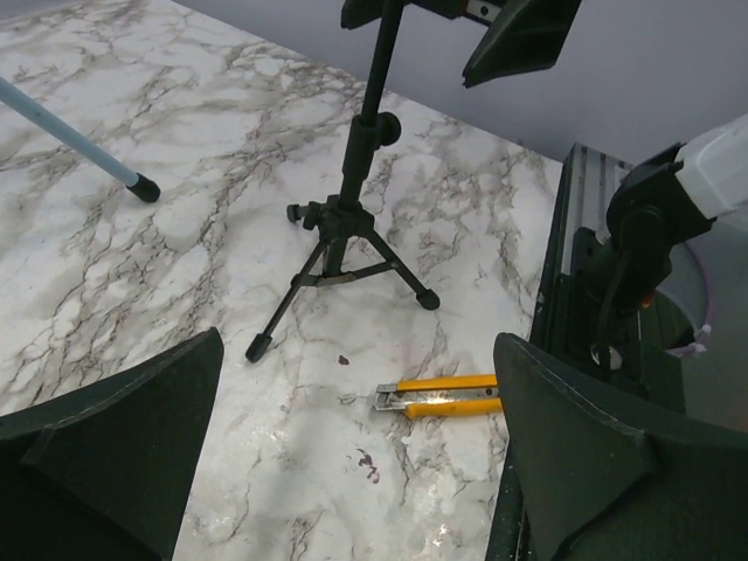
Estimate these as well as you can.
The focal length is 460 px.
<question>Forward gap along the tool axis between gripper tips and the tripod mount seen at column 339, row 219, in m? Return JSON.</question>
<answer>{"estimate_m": 0.166}</answer>
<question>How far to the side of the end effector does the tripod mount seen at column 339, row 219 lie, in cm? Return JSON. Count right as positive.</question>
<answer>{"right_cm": -2.0}</answer>
